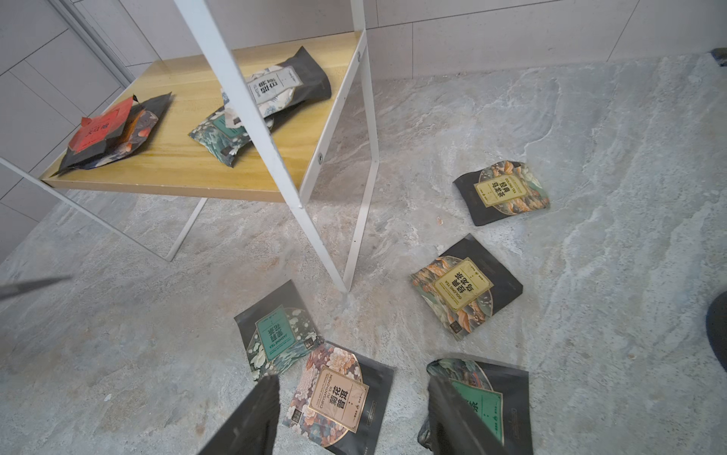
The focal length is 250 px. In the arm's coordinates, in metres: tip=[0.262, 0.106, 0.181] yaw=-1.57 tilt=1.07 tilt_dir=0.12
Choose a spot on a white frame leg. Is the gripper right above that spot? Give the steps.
White frame leg: at (69, 201)
Spot straight below the gripper: (395, 411)
Gap right in the image ≈ -0.319 m
Gap up in the image ≈ 0.172 m
Image right, in the arm's axes = (cos(yaw), sin(yaw)) = (cos(-1.57), sin(-1.57)) = (0.001, -1.000)
Image up, in the arm's axes = (-sin(yaw), cos(yaw)) = (1.000, 0.001)
Move = gap right * image right + gap up * image up = -0.319 * (0.001, -1.000) + 0.172 * (1.000, 0.001) = (0.172, 0.319) m
Goal = tip + move = (0.262, 0.106) + (0.172, 0.319) = (0.434, 0.425) m
Distance to move = sqrt(0.172^2 + 0.319^2) = 0.362 m
Lined up (within 0.02 m)? 0.362 >= 0.02, so no
